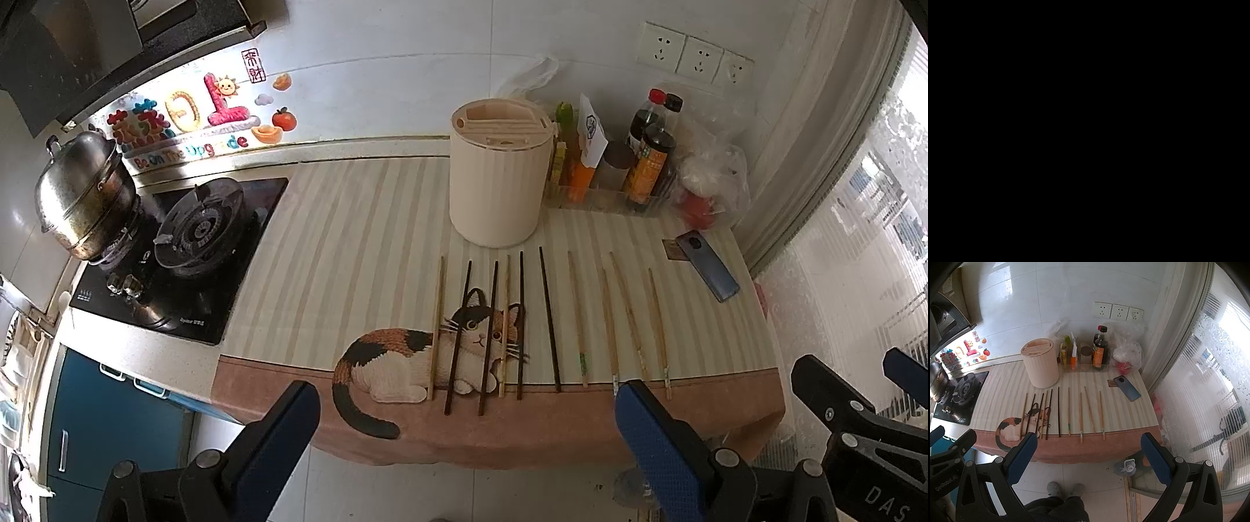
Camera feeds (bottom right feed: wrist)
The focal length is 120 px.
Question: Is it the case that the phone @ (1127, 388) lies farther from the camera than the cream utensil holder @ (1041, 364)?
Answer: yes

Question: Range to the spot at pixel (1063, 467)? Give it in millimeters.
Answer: 1100 mm

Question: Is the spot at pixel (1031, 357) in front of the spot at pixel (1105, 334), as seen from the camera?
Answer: yes

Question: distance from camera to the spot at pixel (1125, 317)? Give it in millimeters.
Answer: 547 mm

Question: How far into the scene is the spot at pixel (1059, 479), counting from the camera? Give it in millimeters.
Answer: 1025 mm

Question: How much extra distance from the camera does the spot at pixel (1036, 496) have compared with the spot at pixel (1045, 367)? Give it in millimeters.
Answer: 365 mm

